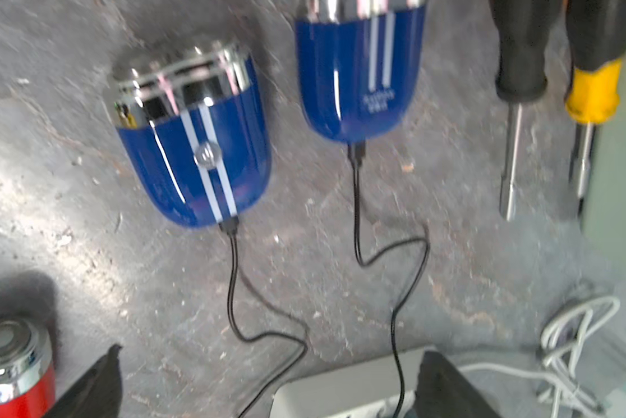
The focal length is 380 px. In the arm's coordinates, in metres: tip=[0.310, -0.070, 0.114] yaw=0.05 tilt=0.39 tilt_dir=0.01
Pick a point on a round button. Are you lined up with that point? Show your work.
Round button: pixel (207, 156)
Spot straight below the gripper: (200, 220)
Offset right in the picture ≈ 0.004 m
Offset up in the picture ≈ 0.028 m
Picture right, in the arm's axes = (cos(yaw), sin(yaw)) = (cos(0.05), sin(0.05)) = (0.999, 0.050)
Picture up, in the arm's axes = (-sin(yaw), cos(yaw)) = (-0.050, 0.999)
Move = offset right × picture right + offset up × picture up = 0.004 × (0.999, 0.050) + 0.028 × (-0.050, 0.999) = (0.003, 0.028) m
Target = tip + move = (0.310, -0.070) + (0.003, 0.028) = (0.313, -0.042) m
Length of the move = √(0.003² + 0.028²) = 0.028 m
Lined up (within 0.02 m)? 0.028 ≥ 0.02, so no
